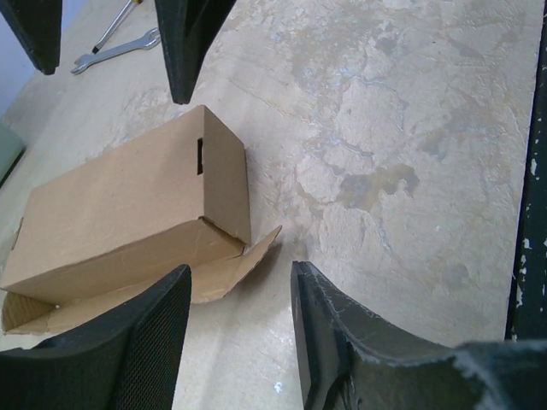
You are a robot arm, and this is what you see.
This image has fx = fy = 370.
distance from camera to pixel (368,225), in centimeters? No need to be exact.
22

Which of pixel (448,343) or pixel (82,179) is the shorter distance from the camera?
pixel (448,343)

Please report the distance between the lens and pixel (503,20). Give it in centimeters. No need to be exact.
25

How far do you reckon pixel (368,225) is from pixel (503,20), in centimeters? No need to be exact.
17

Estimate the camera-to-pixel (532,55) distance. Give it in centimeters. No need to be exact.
22

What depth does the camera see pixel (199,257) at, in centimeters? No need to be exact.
24

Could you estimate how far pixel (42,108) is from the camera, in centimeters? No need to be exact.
52

